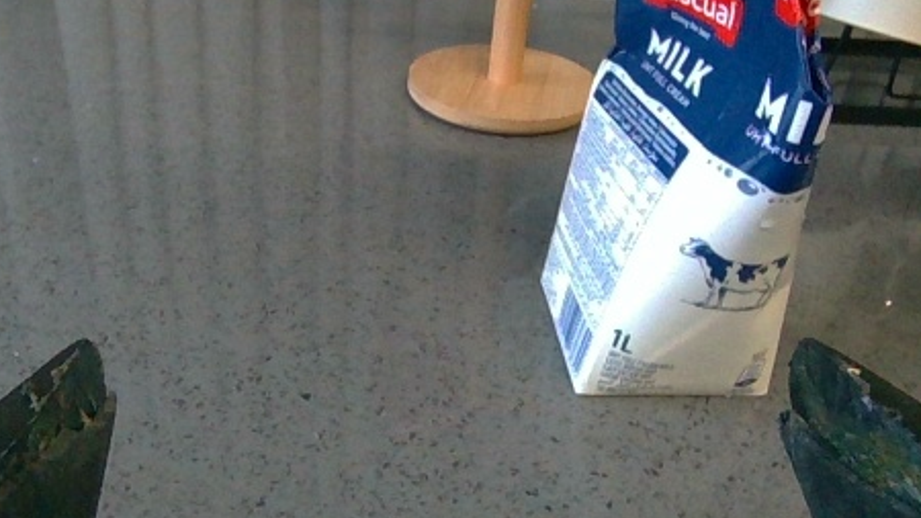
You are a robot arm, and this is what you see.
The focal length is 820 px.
Input: So how far away from us is the wooden mug tree at pixel x=504, y=87 in this picture, in cm? Reply in plain English.
Output: The depth at the wooden mug tree at pixel x=504, y=87 is 51.7cm.
Input: Looking at this frame, should the TCP go left to align with the wooden mug tree at pixel x=504, y=87?
Output: No.
